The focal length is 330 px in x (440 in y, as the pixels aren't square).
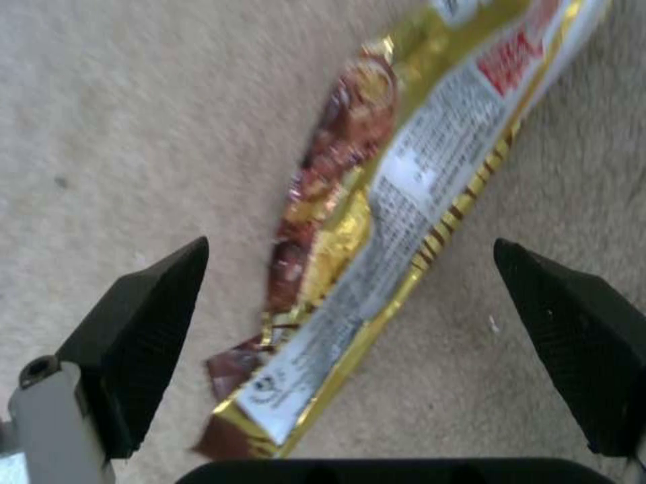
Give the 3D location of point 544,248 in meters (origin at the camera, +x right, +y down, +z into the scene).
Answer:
(0.094, 0.002, 0.138)

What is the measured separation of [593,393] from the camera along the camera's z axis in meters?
0.078

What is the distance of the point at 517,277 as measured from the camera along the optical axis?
0.107 m

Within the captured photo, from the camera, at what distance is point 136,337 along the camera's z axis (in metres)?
0.079

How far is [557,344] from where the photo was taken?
0.090 meters

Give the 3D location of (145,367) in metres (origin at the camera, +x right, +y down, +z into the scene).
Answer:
(-0.045, 0.024, 0.083)

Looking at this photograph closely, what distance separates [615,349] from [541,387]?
78 millimetres

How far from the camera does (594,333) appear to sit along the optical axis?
77 mm

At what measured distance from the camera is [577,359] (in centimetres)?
8.3

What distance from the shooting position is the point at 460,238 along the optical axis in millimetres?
145

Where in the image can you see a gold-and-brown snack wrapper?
(377, 228)

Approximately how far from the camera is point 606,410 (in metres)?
0.075
